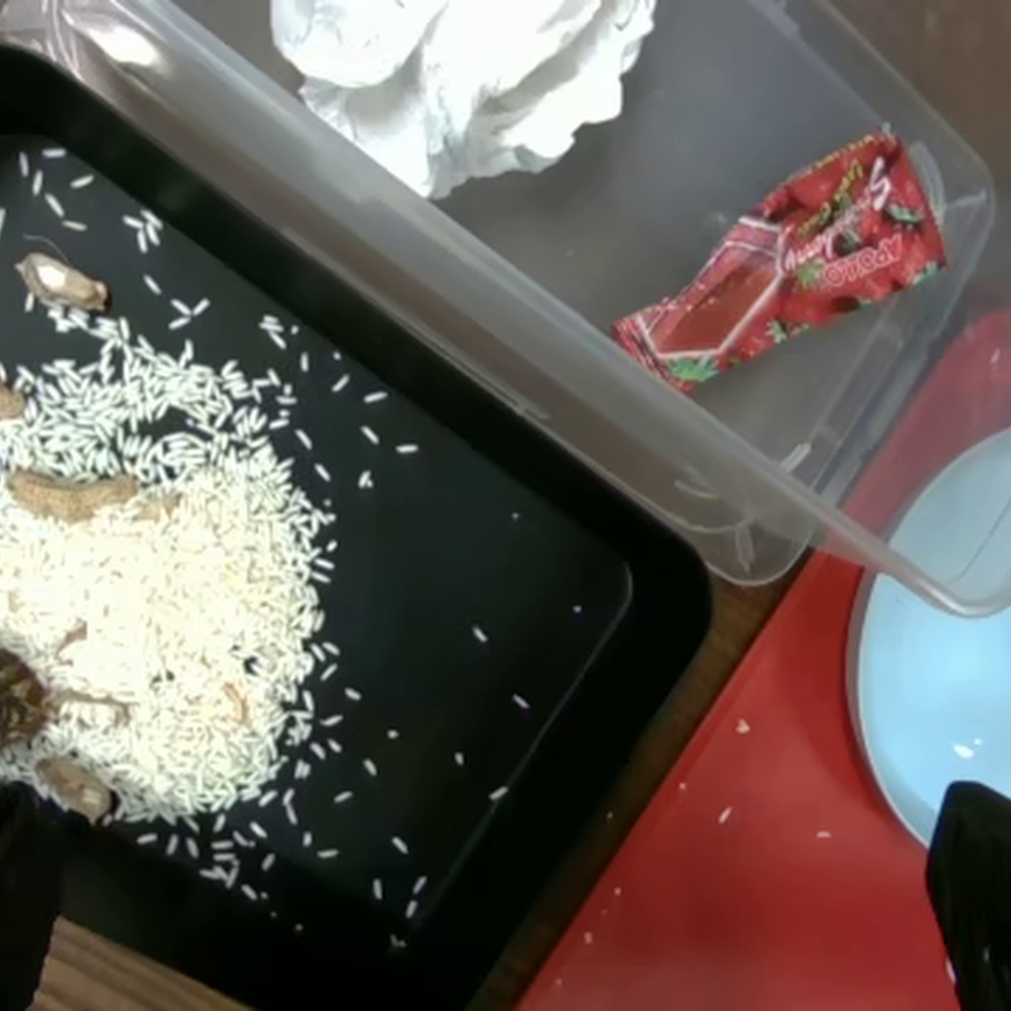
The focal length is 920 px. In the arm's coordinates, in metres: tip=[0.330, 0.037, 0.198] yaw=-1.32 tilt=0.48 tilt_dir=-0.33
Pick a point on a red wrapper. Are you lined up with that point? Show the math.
Red wrapper: at (835, 242)
Where the gripper would land: (315, 574)
Gap right in the image ≈ 0.178 m
Gap up in the image ≈ 0.114 m
Image right, in the arm's axes = (cos(yaw), sin(yaw)) = (cos(-1.32), sin(-1.32)) = (0.248, -0.969)
Image up, in the arm's axes = (-sin(yaw), cos(yaw)) = (0.969, 0.248)
Move = gap right × image right + gap up × image up = 0.178 × (0.248, -0.969) + 0.114 × (0.969, 0.248) = (0.155, -0.144) m
Goal = tip + move = (0.330, 0.037) + (0.155, -0.144) = (0.485, -0.107) m
Length of the move = √(0.155² + (-0.144)²) = 0.212 m
Lined up (within 0.02 m)? 0.212 ≥ 0.02, so no
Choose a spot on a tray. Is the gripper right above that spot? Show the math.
Tray: at (759, 911)
Where the gripper would land: (315, 574)
Gap right in the image ≈ 0.169 m
Gap up in the image ≈ -0.137 m
Image right, in the arm's axes = (cos(yaw), sin(yaw)) = (cos(-1.32), sin(-1.32)) = (0.248, -0.969)
Image up, in the arm's axes = (-sin(yaw), cos(yaw)) = (0.969, 0.248)
Move = gap right × image right + gap up × image up = 0.169 × (0.248, -0.969) + (-0.137) × (0.969, 0.248) = (-0.091, -0.198) m
Goal = tip + move = (0.330, 0.037) + (-0.091, -0.198) = (0.239, -0.161) m
Length of the move = √((-0.091)² + (-0.198)²) = 0.218 m
Lined up (within 0.02 m)? 0.218 ≥ 0.02, so no
